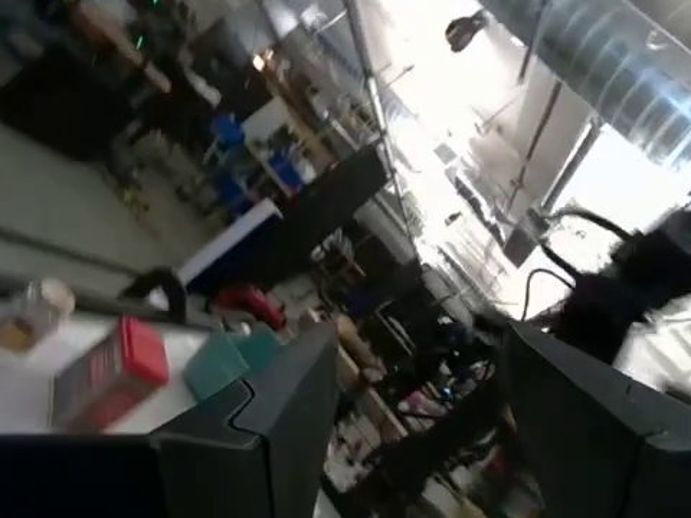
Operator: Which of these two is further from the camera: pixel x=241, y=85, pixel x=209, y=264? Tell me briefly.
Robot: Looks like pixel x=241, y=85.
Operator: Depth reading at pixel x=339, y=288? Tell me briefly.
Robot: About 17.3 feet from the camera.
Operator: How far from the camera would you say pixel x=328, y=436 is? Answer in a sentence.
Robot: It's roughly 0.3 feet from the lens.
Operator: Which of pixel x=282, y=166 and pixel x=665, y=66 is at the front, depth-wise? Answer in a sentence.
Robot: That's pixel x=665, y=66.
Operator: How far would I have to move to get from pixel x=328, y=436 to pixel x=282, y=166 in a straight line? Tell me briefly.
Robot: Around 17.2 feet, point to point.
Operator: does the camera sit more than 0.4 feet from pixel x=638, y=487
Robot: No
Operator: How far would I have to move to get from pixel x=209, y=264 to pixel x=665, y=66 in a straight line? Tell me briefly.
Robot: roughly 9.3 feet
